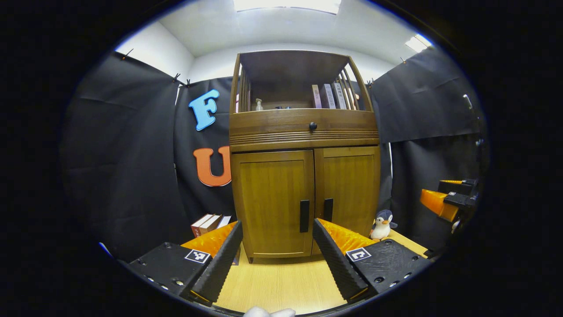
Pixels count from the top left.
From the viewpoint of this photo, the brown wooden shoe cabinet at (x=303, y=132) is 42.2 cm away.
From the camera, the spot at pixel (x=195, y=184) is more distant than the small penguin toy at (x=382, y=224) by 36.7 cm.
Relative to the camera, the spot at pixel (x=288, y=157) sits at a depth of 42.3 cm.
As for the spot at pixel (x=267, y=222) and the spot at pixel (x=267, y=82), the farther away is the spot at pixel (x=267, y=82).
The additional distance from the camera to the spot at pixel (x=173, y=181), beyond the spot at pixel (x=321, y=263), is 30.9 cm.
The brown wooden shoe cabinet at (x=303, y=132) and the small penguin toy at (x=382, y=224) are 61.4 cm apart.
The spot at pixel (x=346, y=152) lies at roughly 41.8 cm from the camera.
